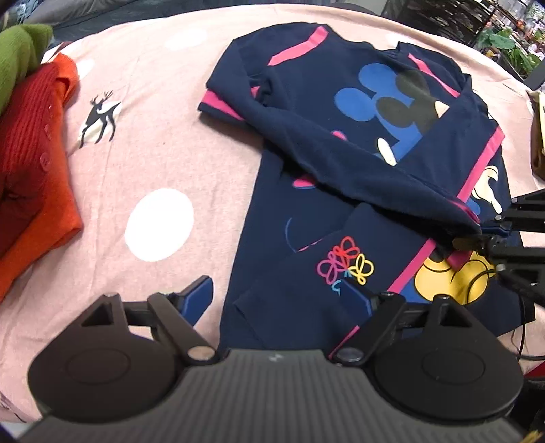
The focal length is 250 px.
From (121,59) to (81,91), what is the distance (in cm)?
8.2

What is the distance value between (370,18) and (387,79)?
216mm

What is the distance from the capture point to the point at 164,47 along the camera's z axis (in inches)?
11.52

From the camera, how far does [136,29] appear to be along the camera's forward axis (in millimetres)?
313

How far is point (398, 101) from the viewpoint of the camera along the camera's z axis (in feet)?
0.920

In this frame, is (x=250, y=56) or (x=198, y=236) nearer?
(x=198, y=236)

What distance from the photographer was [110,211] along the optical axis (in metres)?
0.210

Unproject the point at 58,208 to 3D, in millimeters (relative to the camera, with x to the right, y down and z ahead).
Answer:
(-203, -11, 172)

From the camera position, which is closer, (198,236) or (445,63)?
(198,236)

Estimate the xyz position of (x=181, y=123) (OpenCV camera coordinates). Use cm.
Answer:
(-10.1, -10.5, 24.7)

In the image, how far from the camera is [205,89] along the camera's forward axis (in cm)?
26.4

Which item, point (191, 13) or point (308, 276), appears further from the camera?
point (191, 13)

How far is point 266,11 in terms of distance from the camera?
1.132 feet

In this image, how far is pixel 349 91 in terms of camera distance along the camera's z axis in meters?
0.278

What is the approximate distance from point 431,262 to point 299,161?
0.165 metres

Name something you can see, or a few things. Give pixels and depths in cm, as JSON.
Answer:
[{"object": "pink bedspread", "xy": [136, 153], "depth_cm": 23.3}, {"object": "navy sweatshirt", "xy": [375, 136], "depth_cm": 25.9}]

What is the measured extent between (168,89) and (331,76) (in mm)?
208

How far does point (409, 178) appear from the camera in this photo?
0.727 ft
